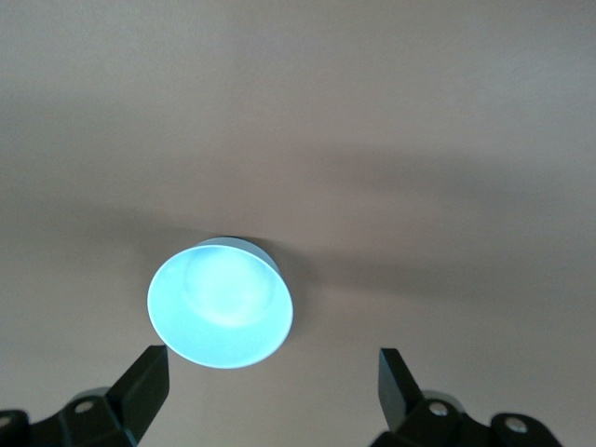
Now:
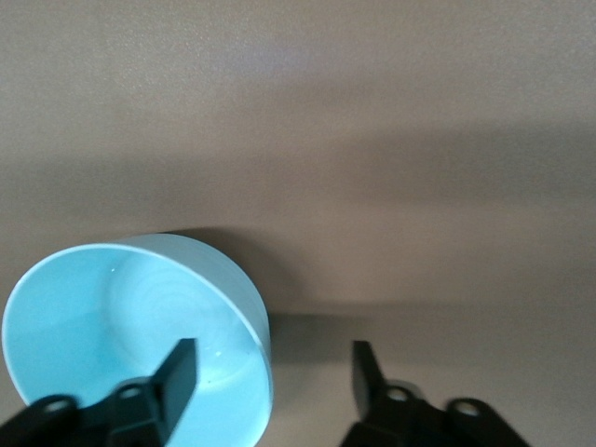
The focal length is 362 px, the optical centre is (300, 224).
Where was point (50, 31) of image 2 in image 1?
[200, 125]
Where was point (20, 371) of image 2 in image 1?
[152, 302]
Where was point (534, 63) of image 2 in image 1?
[429, 195]
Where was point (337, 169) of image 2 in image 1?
[335, 223]
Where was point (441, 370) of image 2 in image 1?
[364, 327]
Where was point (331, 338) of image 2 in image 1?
[312, 305]
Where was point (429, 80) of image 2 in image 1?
[385, 192]
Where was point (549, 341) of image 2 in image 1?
[416, 318]
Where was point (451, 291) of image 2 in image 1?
[376, 289]
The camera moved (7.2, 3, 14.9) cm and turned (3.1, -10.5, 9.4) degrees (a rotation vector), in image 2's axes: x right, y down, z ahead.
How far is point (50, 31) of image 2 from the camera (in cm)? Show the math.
Same point in image 1: (200, 125)
Lens distortion: small
With the camera's turn undone = (200, 125) rotated by (-3.1, 10.5, -9.4) degrees = (257, 160)
Disparity in x = 257 - 50 = 207 px
Pixels from centre = 257 - 300 = -43 px
Depth = (focal length · move right - pixels from centre · move ahead) / disparity = (362 · 7.2 - (-43) · 14.9) / 207 = (2606.4 - (-640.7)) / 207 = 3247.1 / 207 = 15.7 cm
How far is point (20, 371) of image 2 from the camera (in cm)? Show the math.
Same point in image 1: (152, 302)
Lens distortion: small
With the camera's turn undone = (152, 302) rotated by (-3.1, 10.5, -9.4) degrees = (238, 335)
Disparity in x = 238 - 20 = 218 px
Pixels from centre = 238 - 300 = -62 px
Depth = (focal length · move right - pixels from centre · move ahead) / disparity = (362 · 7.2 - (-62) · 14.9) / 218 = (2606.4 - (-923.8)) / 218 = 3530.2 / 218 = 16.2 cm
